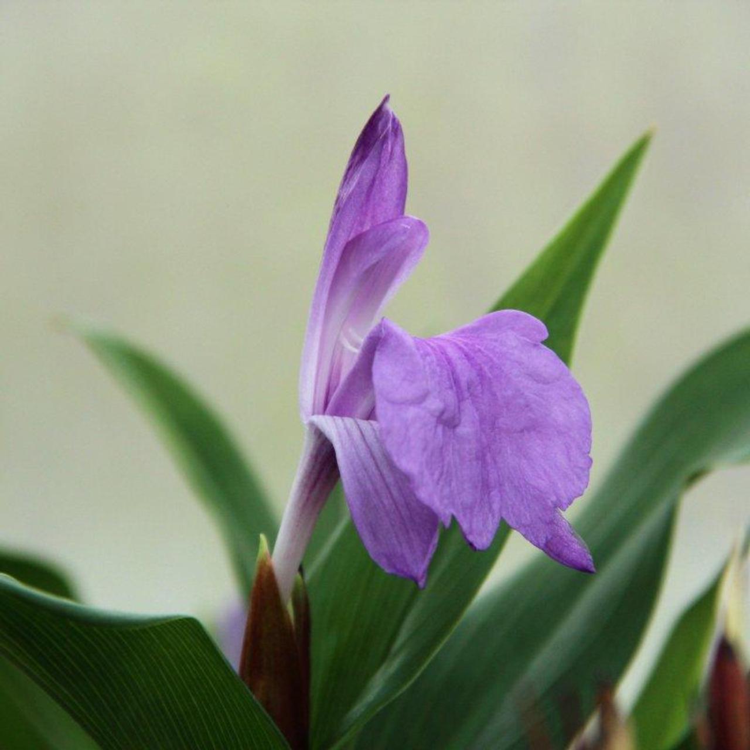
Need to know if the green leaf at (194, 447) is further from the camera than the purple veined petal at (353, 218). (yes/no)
Yes.
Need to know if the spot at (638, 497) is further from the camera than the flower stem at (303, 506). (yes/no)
Yes.
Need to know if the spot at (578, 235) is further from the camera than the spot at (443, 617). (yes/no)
Yes.
